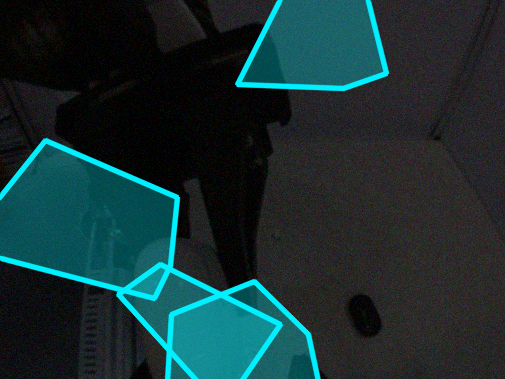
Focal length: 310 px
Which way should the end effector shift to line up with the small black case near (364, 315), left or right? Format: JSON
{"answer": "right"}
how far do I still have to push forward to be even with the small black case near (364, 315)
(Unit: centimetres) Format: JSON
{"answer_cm": 23.0}
